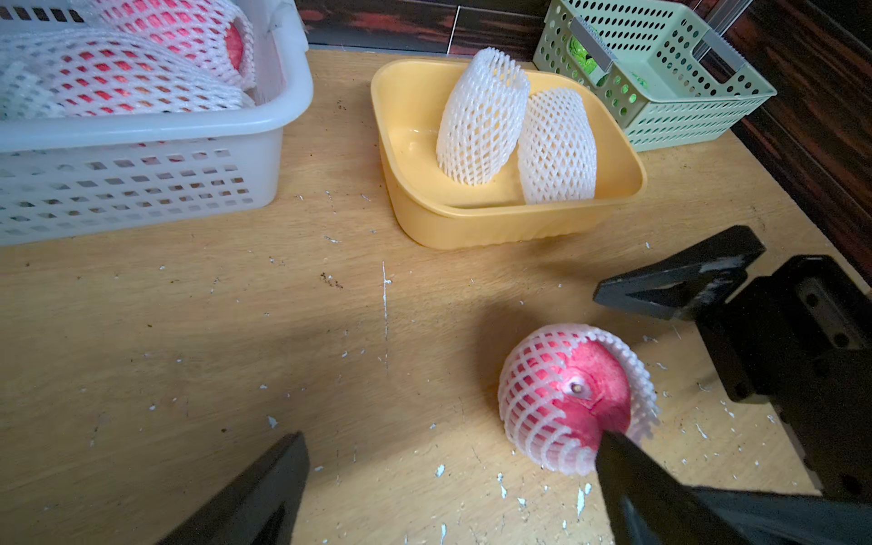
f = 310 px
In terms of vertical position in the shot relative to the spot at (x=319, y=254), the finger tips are further down.
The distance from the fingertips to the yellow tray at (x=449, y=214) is 14.3 cm.
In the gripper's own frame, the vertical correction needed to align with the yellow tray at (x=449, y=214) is 2.9 cm up.
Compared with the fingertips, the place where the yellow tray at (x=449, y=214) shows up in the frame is higher.
